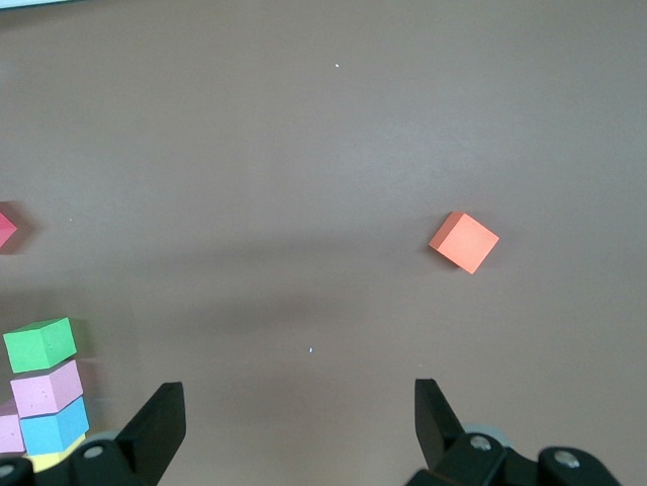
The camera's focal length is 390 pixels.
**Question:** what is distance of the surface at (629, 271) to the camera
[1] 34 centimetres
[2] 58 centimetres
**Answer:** [2]

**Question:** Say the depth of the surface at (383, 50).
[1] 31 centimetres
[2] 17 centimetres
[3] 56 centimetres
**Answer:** [3]

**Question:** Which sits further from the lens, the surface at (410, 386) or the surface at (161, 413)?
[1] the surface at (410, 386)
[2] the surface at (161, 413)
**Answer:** [1]

